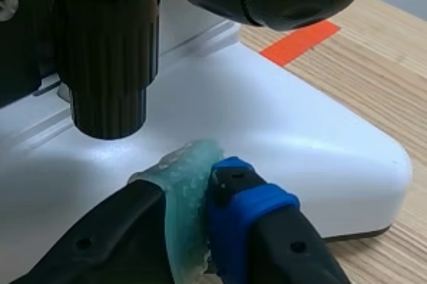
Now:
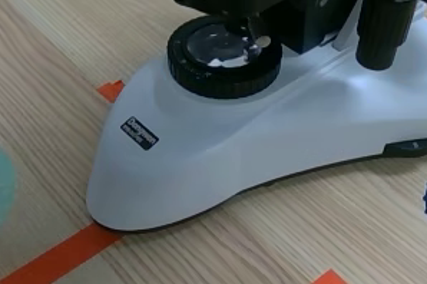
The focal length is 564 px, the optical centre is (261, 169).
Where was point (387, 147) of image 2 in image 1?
hidden
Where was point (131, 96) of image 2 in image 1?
out of view
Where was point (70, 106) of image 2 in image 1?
out of view
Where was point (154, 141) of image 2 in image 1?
out of view
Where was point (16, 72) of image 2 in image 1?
out of view
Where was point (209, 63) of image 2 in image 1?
out of view
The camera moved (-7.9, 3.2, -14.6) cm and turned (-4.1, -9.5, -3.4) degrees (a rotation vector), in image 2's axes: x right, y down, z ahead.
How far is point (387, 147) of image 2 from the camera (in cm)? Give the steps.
In image 1: hidden, so can't triangulate
Estimated depth ≈ 36.7 cm
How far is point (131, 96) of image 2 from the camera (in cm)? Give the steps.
In image 1: out of view, so can't triangulate
Estimated depth ≈ 32.6 cm
